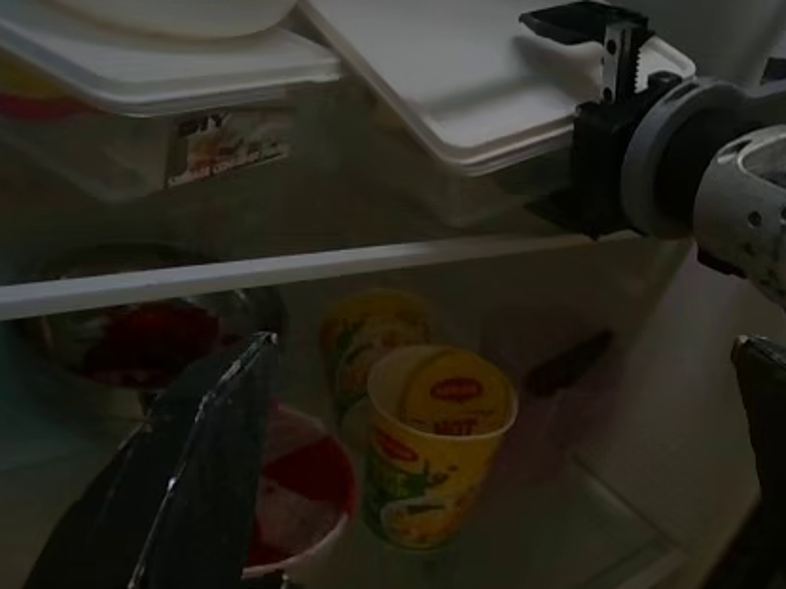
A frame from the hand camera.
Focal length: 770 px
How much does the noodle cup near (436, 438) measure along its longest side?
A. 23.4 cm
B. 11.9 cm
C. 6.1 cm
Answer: B
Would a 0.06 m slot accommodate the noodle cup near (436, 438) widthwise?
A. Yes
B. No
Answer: B
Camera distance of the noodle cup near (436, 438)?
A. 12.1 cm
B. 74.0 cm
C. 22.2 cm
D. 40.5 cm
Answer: D
